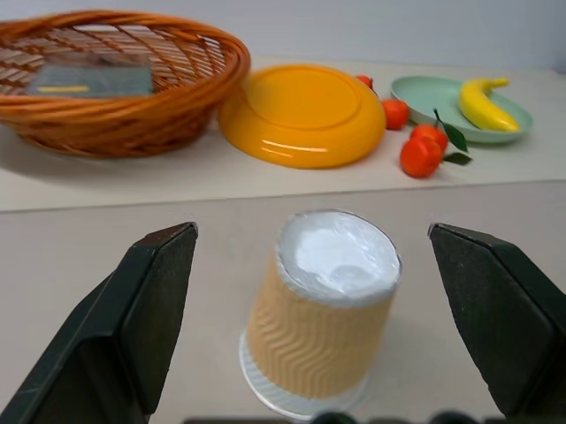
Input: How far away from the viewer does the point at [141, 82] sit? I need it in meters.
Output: 0.337 m
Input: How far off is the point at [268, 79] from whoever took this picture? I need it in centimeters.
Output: 41.5 cm
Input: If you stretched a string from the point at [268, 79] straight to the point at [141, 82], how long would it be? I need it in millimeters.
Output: 147 mm
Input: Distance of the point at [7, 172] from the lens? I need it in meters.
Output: 0.291 m
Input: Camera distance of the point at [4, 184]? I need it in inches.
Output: 11.0 in
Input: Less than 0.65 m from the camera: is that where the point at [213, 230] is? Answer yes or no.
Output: Yes
